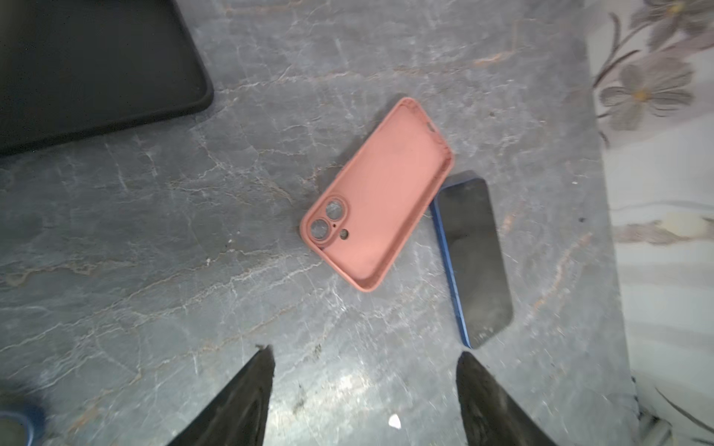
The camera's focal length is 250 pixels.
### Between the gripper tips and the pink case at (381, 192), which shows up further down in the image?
the gripper tips

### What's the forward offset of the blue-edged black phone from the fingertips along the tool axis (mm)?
approximately 134 millimetres

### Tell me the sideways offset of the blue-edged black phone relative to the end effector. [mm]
right by 106 millimetres

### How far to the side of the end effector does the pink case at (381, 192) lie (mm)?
right by 16 millimetres

